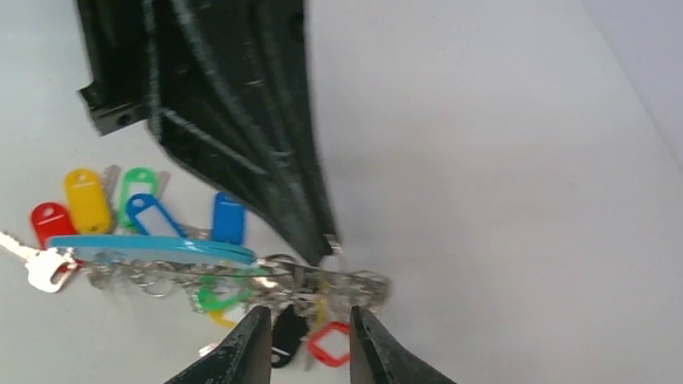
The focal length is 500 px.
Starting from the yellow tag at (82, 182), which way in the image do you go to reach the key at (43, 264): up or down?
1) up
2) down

2

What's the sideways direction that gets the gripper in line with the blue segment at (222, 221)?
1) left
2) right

1

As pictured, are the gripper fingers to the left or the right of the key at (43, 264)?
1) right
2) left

1

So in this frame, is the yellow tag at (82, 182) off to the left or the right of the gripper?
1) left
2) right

1

